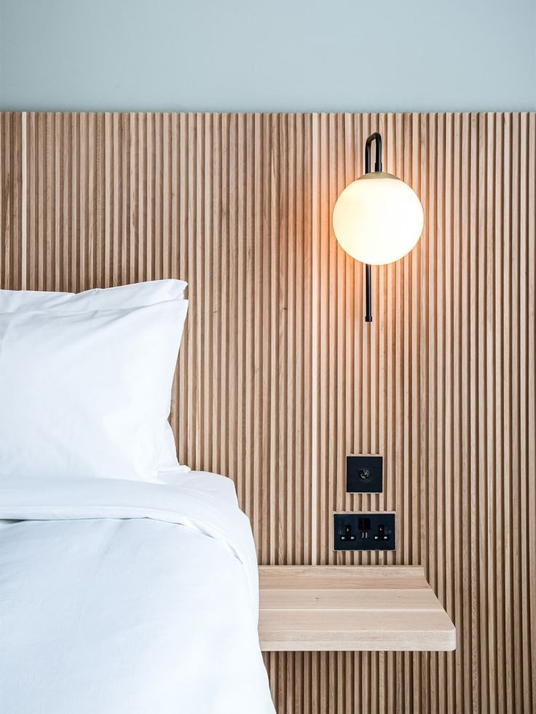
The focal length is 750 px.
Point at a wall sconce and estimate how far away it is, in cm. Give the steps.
Pixel: (376, 217)
Opposite edges: (371, 321), (379, 135)
Size in pixels = sqrt((379 - 371)^2 + (321 - 135)^2) = 186 px
True size ≈ 42.4 cm
Depth = focal length * true size / size in pixels = 750 * 42.4 / 186 = 171.0 cm
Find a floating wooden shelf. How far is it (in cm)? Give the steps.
Pixel: (350, 609)
Opposite edges: (260, 603), (449, 618)
Size in pixels = sqrt((449 - 260)^2 + (618 - 603)^2) = 190 px
True size ≈ 41.4 cm
Depth = focal length * true size / size in pixels = 750 * 41.4 / 190 = 163.4 cm
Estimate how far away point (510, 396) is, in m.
1.856
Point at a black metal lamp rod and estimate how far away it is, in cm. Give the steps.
Pixel: (368, 169)
Opposite edges: (366, 321), (375, 132)
Size in pixels = sqrt((375 - 366)^2 + (321 - 132)^2) = 189 px
True size ≈ 45.5 cm
Depth = focal length * true size / size in pixels = 750 * 45.5 / 189 = 180.6 cm
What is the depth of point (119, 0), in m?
1.851
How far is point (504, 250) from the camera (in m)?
1.851
